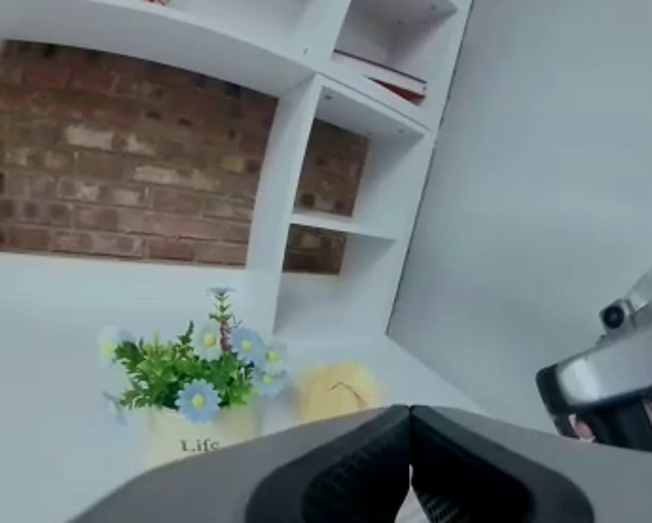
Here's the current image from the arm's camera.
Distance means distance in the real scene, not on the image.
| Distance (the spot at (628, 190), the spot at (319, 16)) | 791 mm |
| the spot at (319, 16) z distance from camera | 474 mm |
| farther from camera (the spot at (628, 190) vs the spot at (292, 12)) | the spot at (292, 12) |
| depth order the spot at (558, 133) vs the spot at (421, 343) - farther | the spot at (421, 343) |
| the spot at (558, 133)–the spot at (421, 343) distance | 843 mm |
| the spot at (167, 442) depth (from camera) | 271 mm |
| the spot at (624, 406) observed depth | 84 mm |
